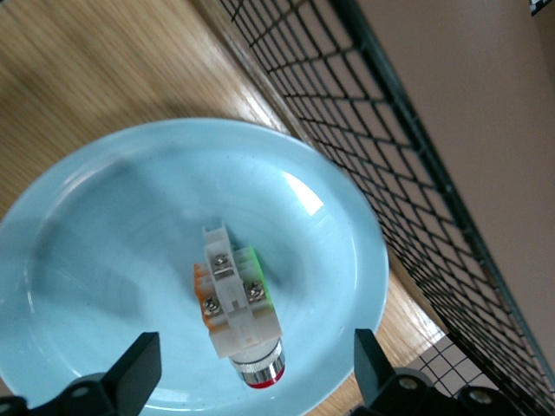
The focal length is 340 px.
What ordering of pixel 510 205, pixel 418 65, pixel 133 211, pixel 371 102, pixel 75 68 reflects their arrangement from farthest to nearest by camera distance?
1. pixel 510 205
2. pixel 418 65
3. pixel 133 211
4. pixel 75 68
5. pixel 371 102

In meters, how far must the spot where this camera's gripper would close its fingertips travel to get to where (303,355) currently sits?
0.053

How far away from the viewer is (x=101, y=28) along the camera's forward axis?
0.129 metres

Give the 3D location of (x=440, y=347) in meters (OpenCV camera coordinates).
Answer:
(0.112, 0.095, 0.234)

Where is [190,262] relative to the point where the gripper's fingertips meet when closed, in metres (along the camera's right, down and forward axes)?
(-0.035, -0.037, 0.004)

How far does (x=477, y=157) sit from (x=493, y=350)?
0.163 meters

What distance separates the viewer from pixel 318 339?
202 millimetres

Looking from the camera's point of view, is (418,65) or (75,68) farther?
(418,65)

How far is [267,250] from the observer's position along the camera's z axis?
0.575 ft

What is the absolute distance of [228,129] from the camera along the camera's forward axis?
137 millimetres

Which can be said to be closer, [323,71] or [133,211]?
[323,71]

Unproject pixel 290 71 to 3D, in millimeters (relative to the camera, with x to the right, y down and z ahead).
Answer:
(4, -51, 121)

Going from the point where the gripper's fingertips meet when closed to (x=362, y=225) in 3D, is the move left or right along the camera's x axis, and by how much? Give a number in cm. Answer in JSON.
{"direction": "right", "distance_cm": 5.2}

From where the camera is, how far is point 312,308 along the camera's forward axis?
7.65 inches

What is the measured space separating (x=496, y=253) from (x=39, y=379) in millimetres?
352

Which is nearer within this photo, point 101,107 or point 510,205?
point 101,107

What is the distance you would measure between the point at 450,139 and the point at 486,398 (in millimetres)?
209

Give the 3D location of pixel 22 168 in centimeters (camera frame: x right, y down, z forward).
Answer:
(-10.9, -1.8, 14.0)

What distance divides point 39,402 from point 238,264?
0.113 meters

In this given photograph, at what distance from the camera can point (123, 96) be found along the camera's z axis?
139mm

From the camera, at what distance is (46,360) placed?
15.9 cm

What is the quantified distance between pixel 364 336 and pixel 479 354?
0.118 meters

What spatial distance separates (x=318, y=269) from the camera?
7.26 inches

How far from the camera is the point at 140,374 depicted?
0.426 ft

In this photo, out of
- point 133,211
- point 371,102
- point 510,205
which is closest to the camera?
point 371,102

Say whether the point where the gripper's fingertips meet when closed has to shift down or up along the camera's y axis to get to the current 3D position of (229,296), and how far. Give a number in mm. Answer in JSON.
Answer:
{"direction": "up", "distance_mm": 26}

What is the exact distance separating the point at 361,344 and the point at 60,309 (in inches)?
5.47
